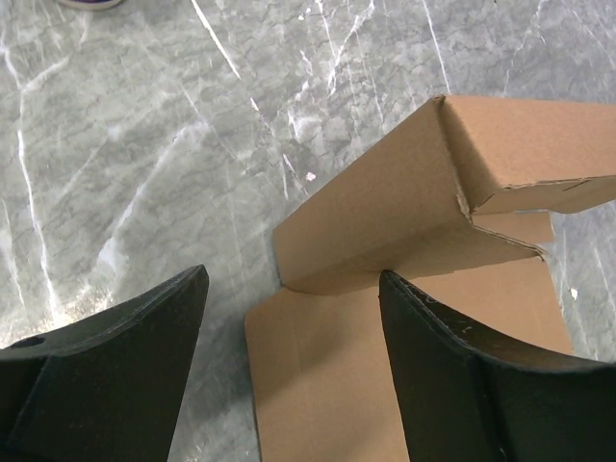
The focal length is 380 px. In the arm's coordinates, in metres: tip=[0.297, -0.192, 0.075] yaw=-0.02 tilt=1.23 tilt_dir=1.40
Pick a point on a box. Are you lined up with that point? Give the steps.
Box: at (441, 206)
Spot straight below the gripper: (252, 299)
Error right in the picture ≈ 0.016 m
Error up in the picture ≈ 0.006 m
Picture right, in the arm's axes = (cos(yaw), sin(yaw)) = (cos(-0.02), sin(-0.02)) = (1.000, -0.020)
Picture up, in the arm's axes = (-sin(yaw), cos(yaw)) = (0.020, 1.000)
Move = error right × picture right + error up × picture up = 0.016 × (1.000, -0.020) + 0.006 × (0.020, 1.000) = (0.016, 0.006) m
Goal = tip + move = (0.297, -0.192) + (0.016, 0.006) = (0.313, -0.186) m
Length of the move = √(0.016² + 0.006²) = 0.017 m
Lined up (within 0.02 m)? 0.017 < 0.02, so yes
